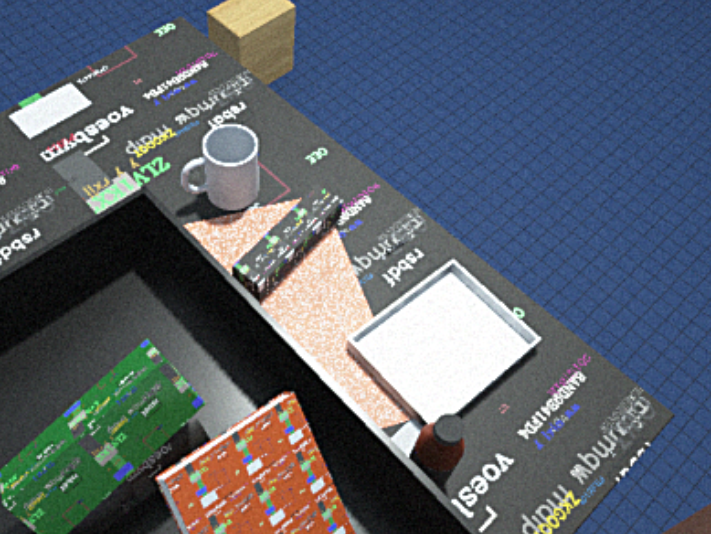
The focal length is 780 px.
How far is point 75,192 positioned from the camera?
107.1 cm

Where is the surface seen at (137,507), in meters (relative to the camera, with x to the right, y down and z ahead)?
(-0.240, 0.265, 0.843)

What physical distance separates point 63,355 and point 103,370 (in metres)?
0.055

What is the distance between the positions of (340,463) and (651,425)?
0.379 m

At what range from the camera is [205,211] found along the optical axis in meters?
1.076

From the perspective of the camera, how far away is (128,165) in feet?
3.633

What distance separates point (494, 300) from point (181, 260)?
1.326 feet

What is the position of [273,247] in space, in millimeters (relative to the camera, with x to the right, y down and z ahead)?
(-108, -25, 1004)

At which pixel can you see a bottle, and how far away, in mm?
[439, 448], 790 mm

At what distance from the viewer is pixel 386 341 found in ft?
3.245

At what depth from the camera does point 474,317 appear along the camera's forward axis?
102.2 centimetres

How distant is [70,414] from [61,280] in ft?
0.729

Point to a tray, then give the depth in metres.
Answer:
(443, 344), 0.995 metres

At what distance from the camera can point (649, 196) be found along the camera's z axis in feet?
7.201

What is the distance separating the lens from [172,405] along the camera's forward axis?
2.507ft

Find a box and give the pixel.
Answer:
(97, 443)

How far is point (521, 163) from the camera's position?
221.8 centimetres
